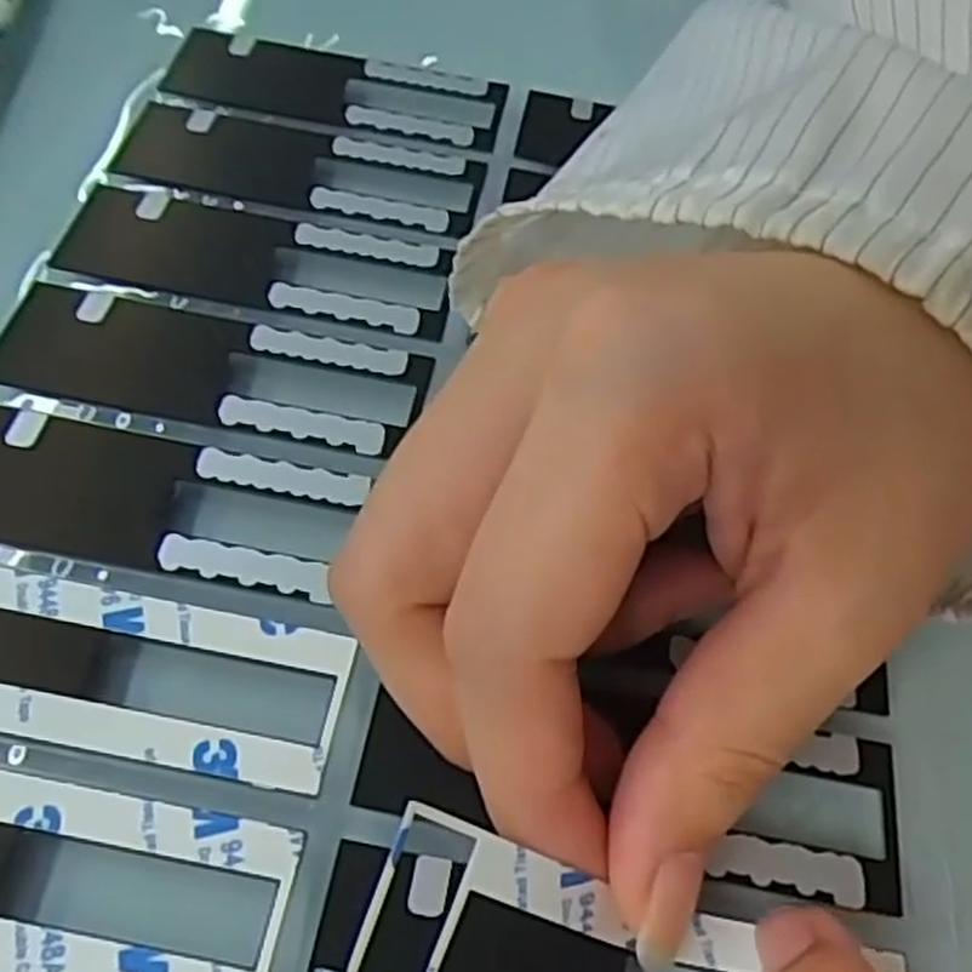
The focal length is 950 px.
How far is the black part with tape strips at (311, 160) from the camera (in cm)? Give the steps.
Edges: (127, 140), (472, 199)
Real size ≈ 8.5 cm
Size in the image = √((472 - 127)² + (199 - 140)²) = 350 px
Depth = focal length × real size / size in the image = 950 × 8.5 / 350 = 23.1 cm
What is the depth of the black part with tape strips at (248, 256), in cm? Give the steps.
Edges: (71, 226), (445, 298)
Real size ≈ 8.5 cm
Size in the image = √((445 - 71)² + (298 - 226)²) = 381 px
Depth = focal length × real size / size in the image = 950 × 8.5 / 381 = 21.2 cm
